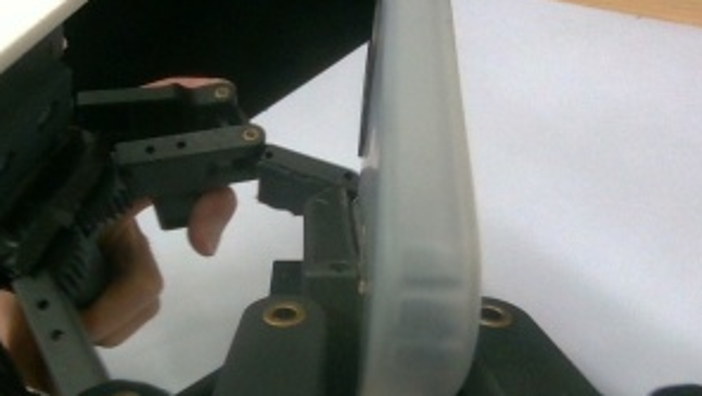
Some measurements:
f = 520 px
The camera is separated from point (x=105, y=276) by 0.175 meters.
As the crow flies, point (x=221, y=269) to the frosted case seen at (x=413, y=216) is 0.320 meters.
Depth-wise, of the frosted case seen at (x=413, y=216) and point (x=155, y=1), the nearer is the frosted case seen at (x=413, y=216).
The range from the camera to point (x=231, y=1) is 0.996 meters.
Point (x=221, y=269) is at a depth of 0.362 meters.
The z-distance from the camera to point (x=603, y=103) is 0.360 meters.
The depth at point (x=74, y=174) is 0.155 meters.
